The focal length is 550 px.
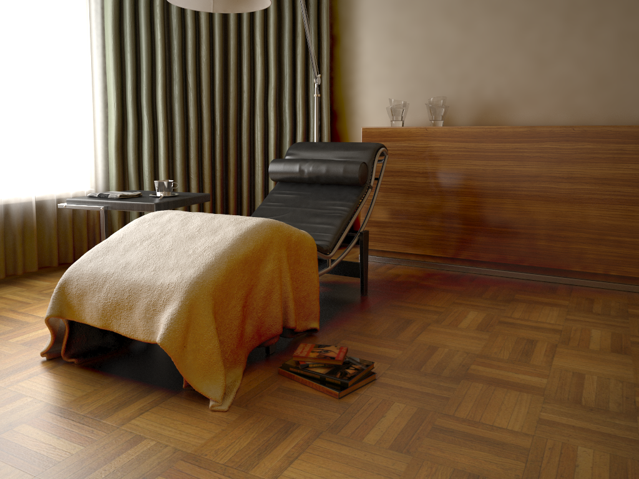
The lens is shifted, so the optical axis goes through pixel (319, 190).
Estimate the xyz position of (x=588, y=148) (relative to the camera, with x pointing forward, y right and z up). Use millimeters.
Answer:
(3021, 1473, 229)

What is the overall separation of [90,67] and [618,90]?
327cm

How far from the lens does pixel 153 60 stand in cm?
367

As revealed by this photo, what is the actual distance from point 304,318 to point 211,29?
7.64ft

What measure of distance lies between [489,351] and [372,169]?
119 cm

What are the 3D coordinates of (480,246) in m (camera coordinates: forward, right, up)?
(3.34, 0.97, -0.34)

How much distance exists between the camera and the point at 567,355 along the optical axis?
2.11 meters

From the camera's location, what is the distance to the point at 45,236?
3.32 m

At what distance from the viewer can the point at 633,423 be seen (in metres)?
1.60

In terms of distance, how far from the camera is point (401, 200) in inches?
140

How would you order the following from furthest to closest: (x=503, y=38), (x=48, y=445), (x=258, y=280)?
(x=503, y=38) → (x=258, y=280) → (x=48, y=445)

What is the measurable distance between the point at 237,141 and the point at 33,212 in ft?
4.59

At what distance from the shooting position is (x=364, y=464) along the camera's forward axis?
139 cm

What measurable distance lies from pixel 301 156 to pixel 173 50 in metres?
1.22

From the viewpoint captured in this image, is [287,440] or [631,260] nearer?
[287,440]

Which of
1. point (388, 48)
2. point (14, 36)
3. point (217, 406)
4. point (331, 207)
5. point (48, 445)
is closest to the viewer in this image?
point (48, 445)

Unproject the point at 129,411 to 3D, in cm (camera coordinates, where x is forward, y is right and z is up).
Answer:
(166, -57, -67)

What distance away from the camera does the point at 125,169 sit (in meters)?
3.70

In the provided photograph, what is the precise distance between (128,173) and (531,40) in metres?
2.76

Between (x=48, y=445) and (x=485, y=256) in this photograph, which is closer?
(x=48, y=445)

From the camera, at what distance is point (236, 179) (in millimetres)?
3912

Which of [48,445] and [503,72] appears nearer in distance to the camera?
[48,445]

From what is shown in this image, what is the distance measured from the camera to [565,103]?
346 centimetres
